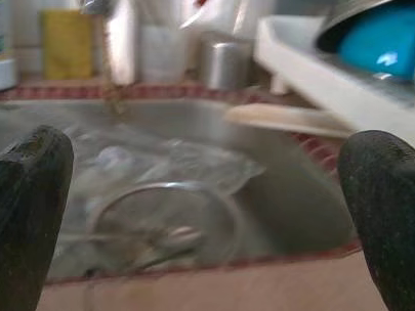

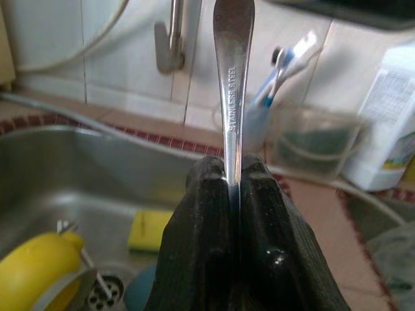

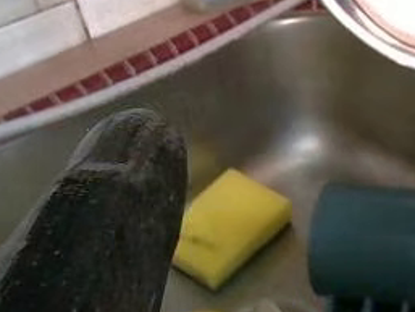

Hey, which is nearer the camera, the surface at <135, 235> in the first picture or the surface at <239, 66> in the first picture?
the surface at <135, 235> in the first picture

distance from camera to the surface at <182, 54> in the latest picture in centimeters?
about 49.7 cm

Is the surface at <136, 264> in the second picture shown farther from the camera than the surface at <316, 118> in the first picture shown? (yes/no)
no

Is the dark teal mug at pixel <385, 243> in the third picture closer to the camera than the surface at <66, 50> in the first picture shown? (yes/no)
yes

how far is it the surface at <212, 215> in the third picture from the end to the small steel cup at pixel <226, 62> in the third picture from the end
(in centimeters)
about 20.2 cm

